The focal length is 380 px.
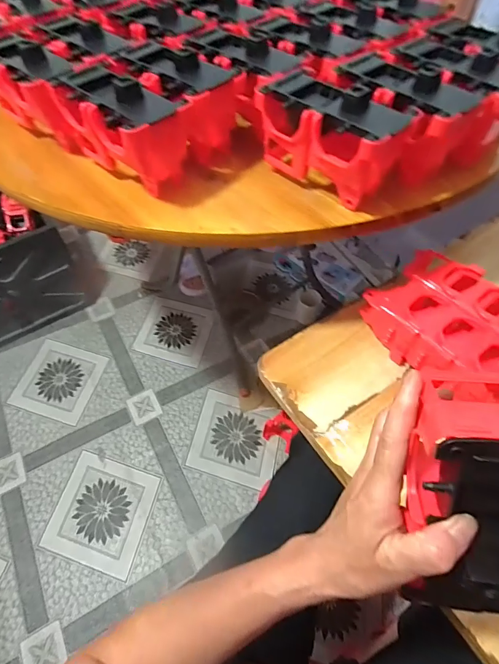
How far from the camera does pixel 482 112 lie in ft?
1.218

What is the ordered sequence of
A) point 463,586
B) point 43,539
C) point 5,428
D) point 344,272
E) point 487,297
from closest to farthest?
point 463,586, point 487,297, point 43,539, point 5,428, point 344,272

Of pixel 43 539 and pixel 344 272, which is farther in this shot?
pixel 344 272

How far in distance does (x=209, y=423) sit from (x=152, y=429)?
0.504 ft

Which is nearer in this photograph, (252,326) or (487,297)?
(487,297)

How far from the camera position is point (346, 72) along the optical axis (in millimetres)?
413

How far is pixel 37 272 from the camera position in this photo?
1.051 metres

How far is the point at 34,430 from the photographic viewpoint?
1.020 m

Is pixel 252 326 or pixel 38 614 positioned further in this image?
pixel 252 326

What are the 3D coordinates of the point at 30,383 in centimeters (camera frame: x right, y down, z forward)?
(-63.7, 14.9, 109.8)

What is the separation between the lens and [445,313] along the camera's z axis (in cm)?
46.7

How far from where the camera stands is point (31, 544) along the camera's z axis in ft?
2.839

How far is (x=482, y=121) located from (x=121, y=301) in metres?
1.127

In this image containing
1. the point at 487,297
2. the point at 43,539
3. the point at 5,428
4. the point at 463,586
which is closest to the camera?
the point at 463,586

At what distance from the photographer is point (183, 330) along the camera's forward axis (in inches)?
47.57

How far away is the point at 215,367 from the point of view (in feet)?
3.749

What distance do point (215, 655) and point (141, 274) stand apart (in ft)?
3.962

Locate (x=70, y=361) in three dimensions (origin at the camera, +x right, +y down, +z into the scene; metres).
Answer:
(-0.542, 0.088, 1.141)

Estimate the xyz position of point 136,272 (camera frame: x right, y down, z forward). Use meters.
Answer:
(-0.402, -0.211, 1.346)

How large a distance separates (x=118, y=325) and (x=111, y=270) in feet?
0.817

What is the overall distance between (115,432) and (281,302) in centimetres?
63.3

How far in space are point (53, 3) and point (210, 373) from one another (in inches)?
33.74

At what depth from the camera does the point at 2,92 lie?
0.469m
